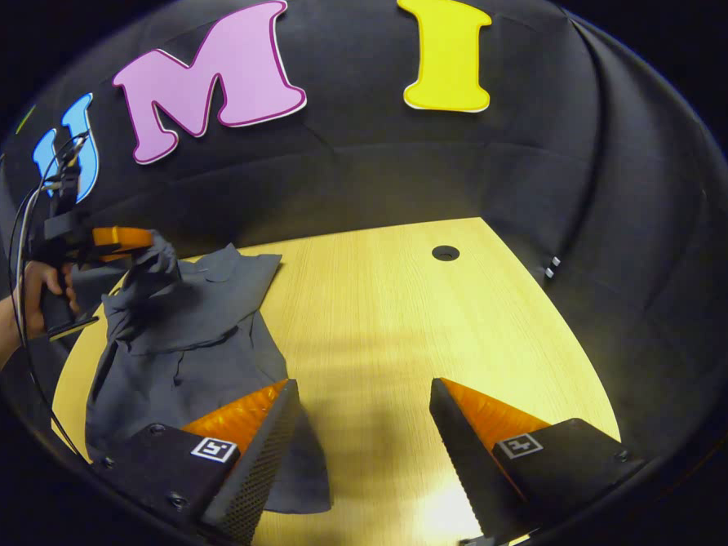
| closest to lens, the garment seen at (188, 340) or the point at (312, 163) | garment seen at (188, 340) |
| distance camera to the point at (532, 378) (mm) | 261 |
| the point at (425, 249) distance from lens (mm) | 522 |
| depth at the point at (456, 368) (mm) | 300 |
| the point at (406, 424) depth estimate (mm) | 246 |
